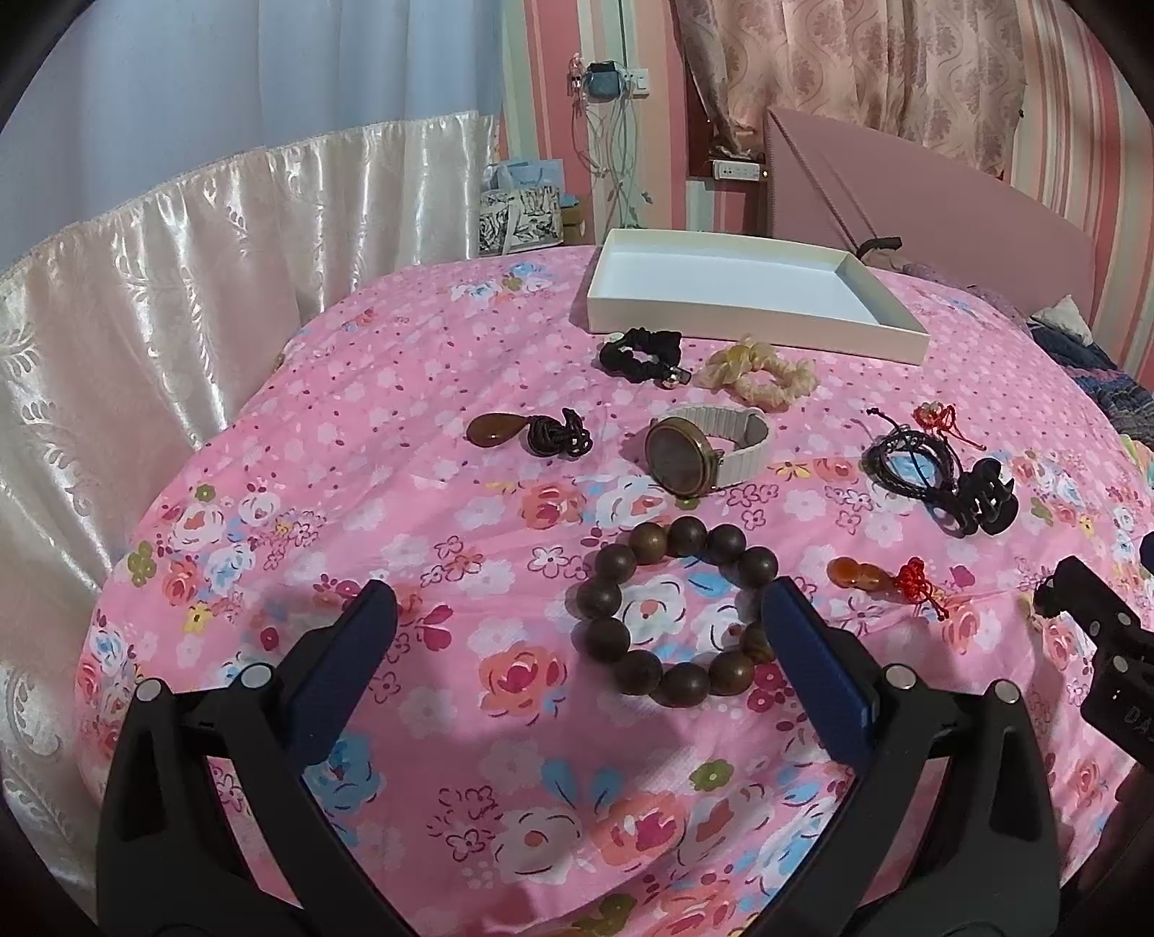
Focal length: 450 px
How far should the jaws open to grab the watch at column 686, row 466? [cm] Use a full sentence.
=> The width across the watch at column 686, row 466 works out to 6.8 cm.
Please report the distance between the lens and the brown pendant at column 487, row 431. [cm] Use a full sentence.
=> Looking through the camera, the brown pendant at column 487, row 431 is about 28.4 cm away.
